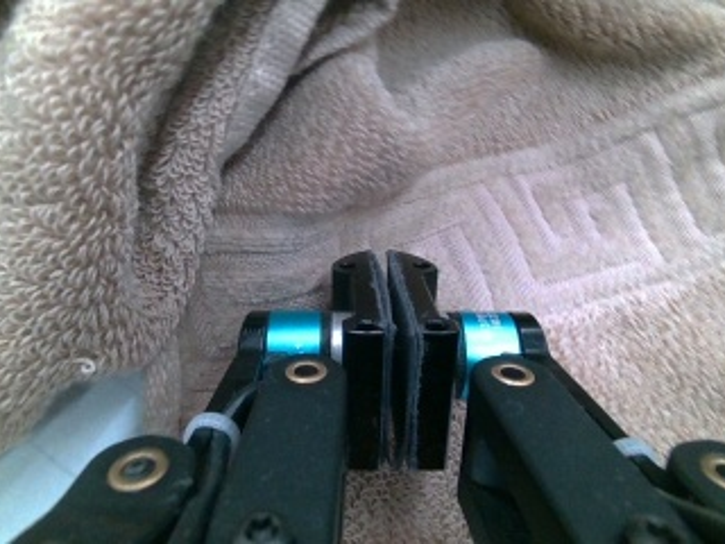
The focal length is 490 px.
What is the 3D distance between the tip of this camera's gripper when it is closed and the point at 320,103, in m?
0.059

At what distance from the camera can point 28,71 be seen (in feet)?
0.285

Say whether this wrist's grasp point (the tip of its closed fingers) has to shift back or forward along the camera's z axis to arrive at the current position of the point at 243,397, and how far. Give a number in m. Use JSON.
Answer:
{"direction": "back", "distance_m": 0.041}

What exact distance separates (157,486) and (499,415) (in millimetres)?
43

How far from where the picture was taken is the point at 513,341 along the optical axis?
0.273 feet

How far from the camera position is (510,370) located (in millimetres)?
75

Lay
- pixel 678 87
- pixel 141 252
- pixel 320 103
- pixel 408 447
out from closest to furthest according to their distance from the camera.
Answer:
pixel 408 447
pixel 141 252
pixel 320 103
pixel 678 87

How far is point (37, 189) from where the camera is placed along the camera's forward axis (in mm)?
90

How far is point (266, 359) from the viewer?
0.081m

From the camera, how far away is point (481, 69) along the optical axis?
0.500 feet

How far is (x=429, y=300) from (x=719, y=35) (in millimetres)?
138

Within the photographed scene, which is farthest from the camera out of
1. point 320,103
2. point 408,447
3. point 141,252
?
point 320,103

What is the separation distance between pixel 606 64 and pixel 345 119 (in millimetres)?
88

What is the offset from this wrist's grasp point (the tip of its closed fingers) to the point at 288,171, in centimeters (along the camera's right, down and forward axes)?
(-2.3, -3.3, 1.7)

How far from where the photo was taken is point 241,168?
12.9 centimetres

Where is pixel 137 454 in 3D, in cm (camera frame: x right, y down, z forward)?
(-2.7, 2.2, 5.8)

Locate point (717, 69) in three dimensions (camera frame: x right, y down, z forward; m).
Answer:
(0.108, -0.062, 0.155)

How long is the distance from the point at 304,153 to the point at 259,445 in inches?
3.56

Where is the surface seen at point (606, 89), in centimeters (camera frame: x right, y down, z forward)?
(7.6, -5.7, 15.7)

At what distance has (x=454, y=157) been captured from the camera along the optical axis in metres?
0.145

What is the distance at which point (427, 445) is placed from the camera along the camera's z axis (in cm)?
8.4

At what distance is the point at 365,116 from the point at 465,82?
38 mm

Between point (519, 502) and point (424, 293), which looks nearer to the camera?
point (519, 502)

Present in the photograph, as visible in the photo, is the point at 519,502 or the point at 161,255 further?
the point at 161,255

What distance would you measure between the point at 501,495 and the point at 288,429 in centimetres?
3.4

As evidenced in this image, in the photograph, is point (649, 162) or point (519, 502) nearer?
point (519, 502)

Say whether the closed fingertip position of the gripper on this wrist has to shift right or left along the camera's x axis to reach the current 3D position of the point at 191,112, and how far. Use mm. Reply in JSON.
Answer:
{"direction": "left", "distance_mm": 43}
